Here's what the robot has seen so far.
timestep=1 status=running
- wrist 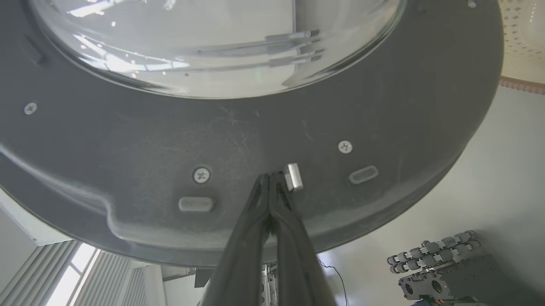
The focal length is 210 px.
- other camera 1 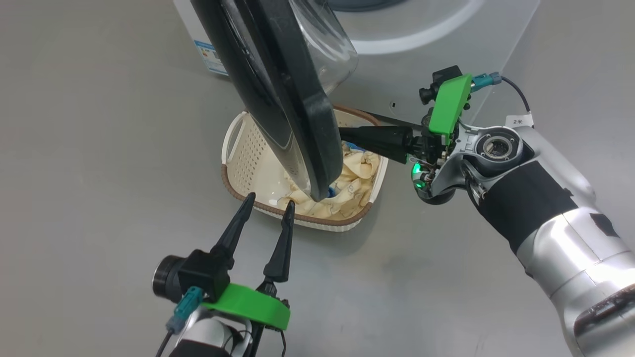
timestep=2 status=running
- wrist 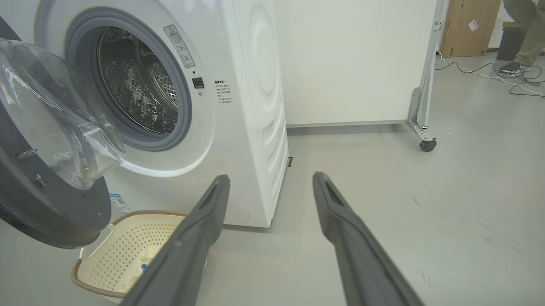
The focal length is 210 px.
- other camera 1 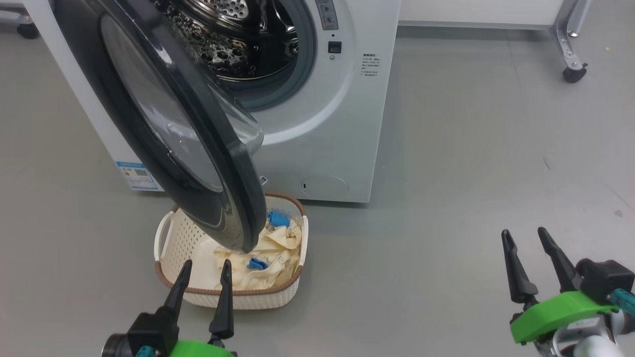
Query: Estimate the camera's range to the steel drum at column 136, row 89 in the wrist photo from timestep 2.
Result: 24.6 inches
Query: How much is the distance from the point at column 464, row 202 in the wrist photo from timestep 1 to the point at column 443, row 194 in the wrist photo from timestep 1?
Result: 1.9 inches
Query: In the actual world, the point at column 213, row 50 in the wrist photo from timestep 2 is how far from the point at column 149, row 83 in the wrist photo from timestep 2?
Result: 14.9 inches
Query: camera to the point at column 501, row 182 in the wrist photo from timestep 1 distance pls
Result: 15.4 inches
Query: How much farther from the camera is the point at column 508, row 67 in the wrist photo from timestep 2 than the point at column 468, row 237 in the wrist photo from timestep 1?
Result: 53.2 inches
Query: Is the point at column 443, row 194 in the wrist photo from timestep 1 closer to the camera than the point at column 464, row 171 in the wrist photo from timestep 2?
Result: yes
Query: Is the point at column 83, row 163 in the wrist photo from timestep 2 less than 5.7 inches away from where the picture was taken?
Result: no
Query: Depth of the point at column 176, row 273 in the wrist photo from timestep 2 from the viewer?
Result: 2.4 inches
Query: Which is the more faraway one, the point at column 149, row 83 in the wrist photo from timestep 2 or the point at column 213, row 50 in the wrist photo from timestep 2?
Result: the point at column 149, row 83 in the wrist photo from timestep 2
